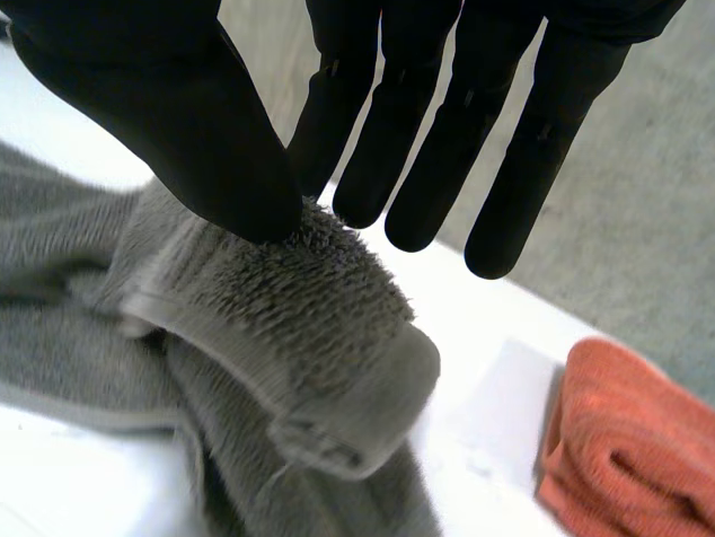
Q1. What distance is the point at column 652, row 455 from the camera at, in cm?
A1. 22.9cm

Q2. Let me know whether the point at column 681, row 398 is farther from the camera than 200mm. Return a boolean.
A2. True

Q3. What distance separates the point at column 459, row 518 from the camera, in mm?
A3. 238mm

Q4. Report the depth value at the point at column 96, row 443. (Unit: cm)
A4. 19.0cm

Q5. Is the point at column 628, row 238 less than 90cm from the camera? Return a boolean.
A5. True

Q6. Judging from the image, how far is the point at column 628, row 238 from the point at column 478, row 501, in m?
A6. 0.443m

